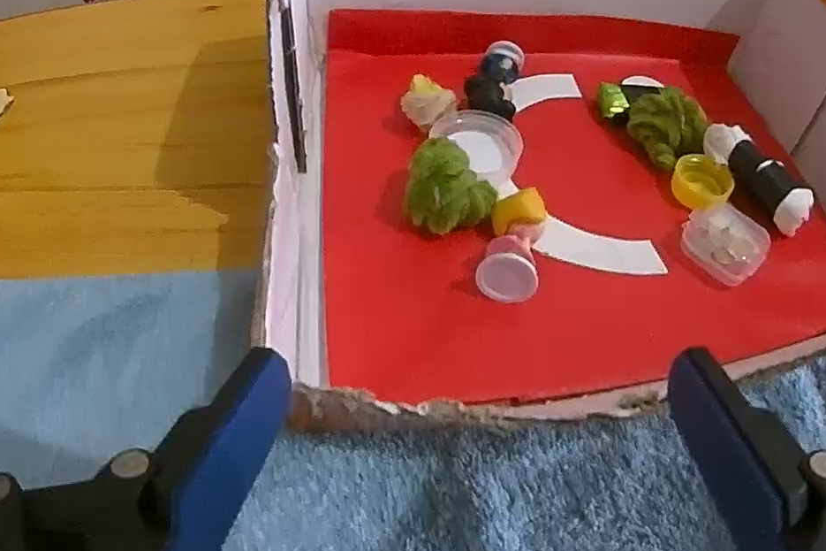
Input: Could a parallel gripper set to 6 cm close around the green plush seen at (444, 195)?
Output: Yes.
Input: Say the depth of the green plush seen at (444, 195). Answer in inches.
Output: I'd estimate 7.8 in.
